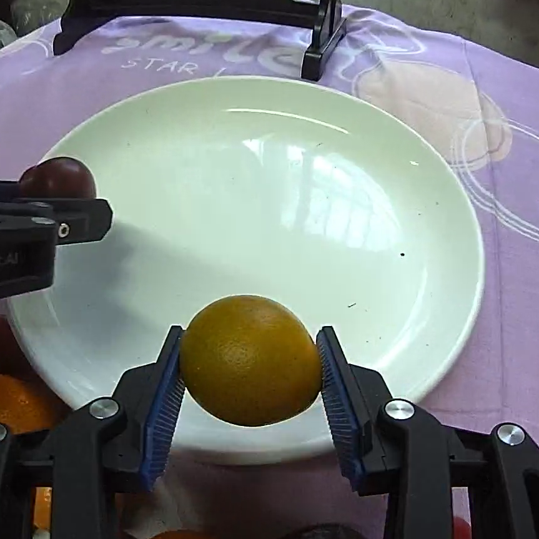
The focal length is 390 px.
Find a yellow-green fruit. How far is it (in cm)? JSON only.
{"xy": [249, 356], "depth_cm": 9.5}
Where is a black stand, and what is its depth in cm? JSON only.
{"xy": [93, 4], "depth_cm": 44.1}
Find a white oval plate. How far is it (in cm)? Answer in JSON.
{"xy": [290, 193], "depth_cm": 23.6}
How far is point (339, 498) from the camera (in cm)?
13.1
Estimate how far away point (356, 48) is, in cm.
39.2
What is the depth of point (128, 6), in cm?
43.3
